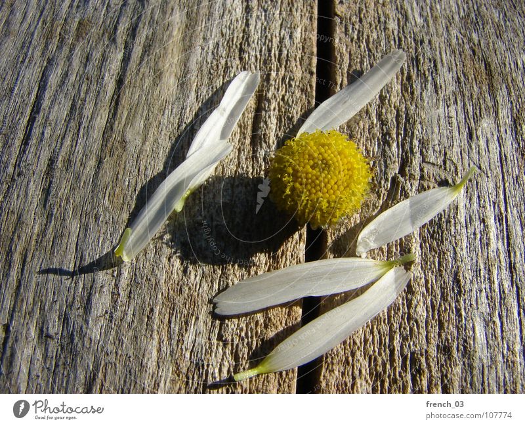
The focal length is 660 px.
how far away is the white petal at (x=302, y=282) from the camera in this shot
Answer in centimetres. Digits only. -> 6.6
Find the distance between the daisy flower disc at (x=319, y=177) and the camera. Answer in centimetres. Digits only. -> 6.5
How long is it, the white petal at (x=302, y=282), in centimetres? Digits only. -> 2.0
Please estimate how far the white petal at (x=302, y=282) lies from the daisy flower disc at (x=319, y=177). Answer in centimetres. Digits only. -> 1.1
